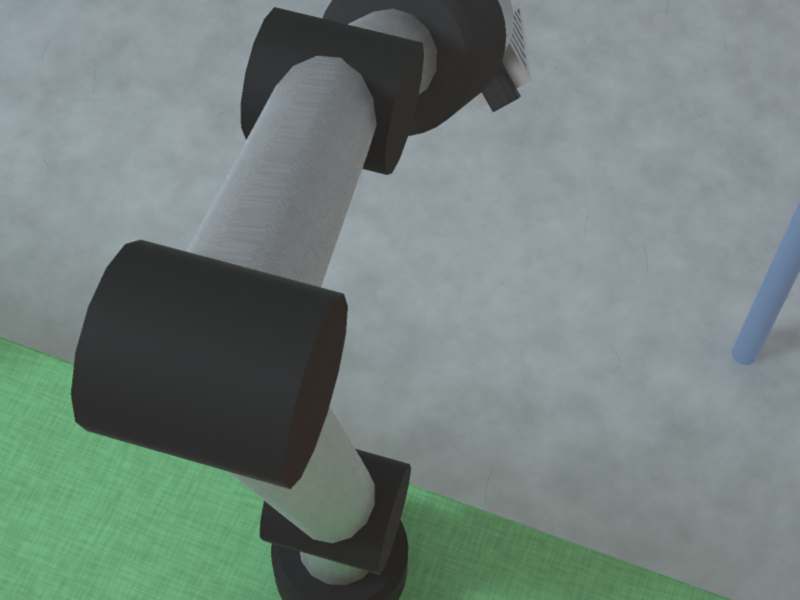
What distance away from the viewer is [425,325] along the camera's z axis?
158.5 centimetres

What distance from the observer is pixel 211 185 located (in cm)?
167.3

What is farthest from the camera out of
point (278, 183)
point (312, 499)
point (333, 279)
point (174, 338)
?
point (333, 279)

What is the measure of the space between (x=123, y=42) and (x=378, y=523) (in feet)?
4.115

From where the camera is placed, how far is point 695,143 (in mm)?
1711

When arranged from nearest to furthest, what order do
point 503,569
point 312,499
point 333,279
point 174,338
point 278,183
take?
point 174,338, point 278,183, point 312,499, point 503,569, point 333,279

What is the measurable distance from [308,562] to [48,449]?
17.3 centimetres

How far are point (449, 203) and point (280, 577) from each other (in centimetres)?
99.1

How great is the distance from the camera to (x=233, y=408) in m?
0.352

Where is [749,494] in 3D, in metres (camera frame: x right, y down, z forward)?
(0.360, 0.200, 1.491)

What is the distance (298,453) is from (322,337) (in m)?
0.032

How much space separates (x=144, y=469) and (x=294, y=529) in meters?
0.156

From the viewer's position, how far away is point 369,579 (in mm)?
709

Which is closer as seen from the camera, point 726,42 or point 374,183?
point 374,183

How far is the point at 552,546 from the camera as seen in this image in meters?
0.755

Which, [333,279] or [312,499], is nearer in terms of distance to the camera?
[312,499]

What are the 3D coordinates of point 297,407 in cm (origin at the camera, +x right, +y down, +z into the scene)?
(-2.5, 2.6, 35.3)

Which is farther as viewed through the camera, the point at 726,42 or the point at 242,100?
the point at 726,42

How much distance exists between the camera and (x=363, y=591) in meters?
0.706

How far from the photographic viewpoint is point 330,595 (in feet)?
2.312

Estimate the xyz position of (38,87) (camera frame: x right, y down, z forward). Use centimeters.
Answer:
(-43.4, -25.5, 174.0)

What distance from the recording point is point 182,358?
353 millimetres

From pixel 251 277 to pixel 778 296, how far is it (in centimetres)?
114.6
